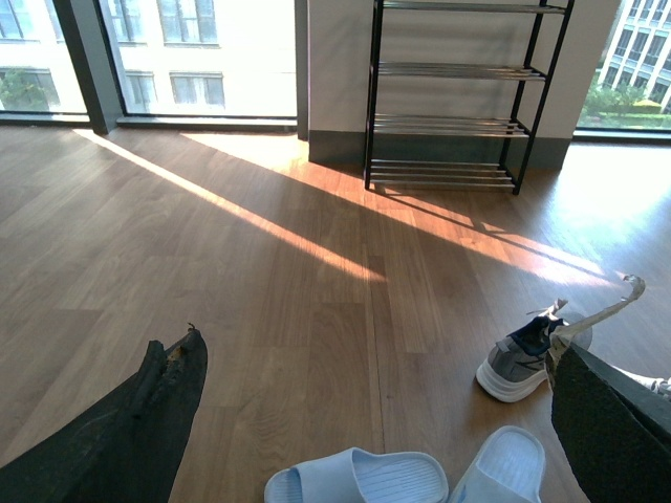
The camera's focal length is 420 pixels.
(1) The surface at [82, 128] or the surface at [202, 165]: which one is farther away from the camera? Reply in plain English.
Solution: My answer is the surface at [82, 128].
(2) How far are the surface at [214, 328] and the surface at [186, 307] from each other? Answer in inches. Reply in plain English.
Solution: 3.6 in
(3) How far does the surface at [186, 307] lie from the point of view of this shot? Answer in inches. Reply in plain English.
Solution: The camera is 32.7 in from the surface at [186, 307].
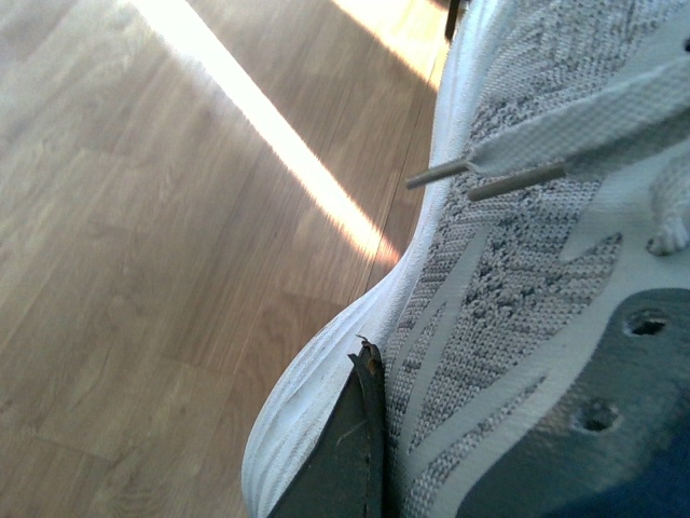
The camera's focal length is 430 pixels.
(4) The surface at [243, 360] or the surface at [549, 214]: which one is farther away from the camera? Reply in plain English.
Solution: My answer is the surface at [243, 360].
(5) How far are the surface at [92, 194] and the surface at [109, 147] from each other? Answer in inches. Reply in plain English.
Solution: 3.8 in
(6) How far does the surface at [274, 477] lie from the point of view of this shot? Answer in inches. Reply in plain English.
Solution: The camera is 4.3 in from the surface at [274, 477].
